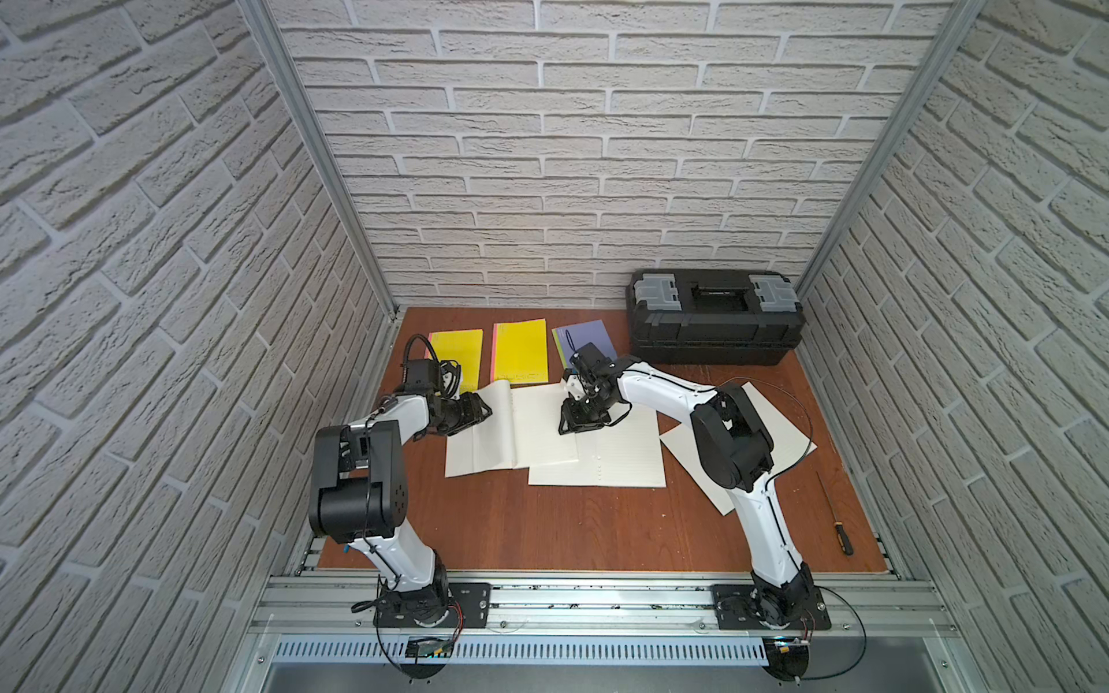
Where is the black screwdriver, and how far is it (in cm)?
(842, 536), 83.1 cm
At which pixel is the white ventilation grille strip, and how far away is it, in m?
(373, 651), 0.713 m
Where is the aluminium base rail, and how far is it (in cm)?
(523, 606), 77.2 cm
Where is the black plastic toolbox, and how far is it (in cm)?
(676, 316), 98.7 cm
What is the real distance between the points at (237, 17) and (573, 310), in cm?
89.8
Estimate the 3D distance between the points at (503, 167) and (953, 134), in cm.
85.4
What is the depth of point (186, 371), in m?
0.596
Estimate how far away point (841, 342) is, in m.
1.036
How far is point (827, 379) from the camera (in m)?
1.097
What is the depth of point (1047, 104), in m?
0.588
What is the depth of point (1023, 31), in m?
0.622
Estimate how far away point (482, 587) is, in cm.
77.2
